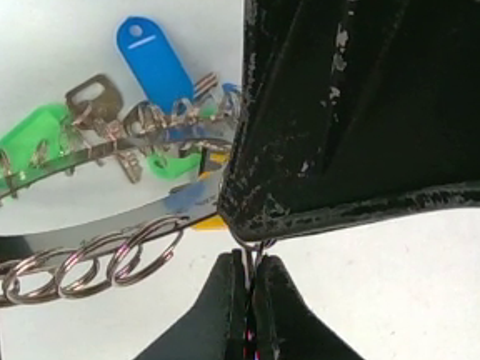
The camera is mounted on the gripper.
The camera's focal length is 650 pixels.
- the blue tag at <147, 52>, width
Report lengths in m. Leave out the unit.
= 0.021
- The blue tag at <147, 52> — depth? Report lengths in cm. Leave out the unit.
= 29.2
